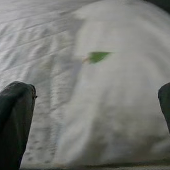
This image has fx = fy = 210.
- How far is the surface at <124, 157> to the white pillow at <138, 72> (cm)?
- 15.1 centimetres
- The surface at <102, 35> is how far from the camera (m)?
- 0.473 metres
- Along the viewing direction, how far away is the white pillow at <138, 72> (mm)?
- 375 millimetres
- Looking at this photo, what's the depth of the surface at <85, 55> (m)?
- 0.450 metres
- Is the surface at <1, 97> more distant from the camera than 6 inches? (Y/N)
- N
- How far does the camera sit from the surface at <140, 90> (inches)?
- 14.1 inches
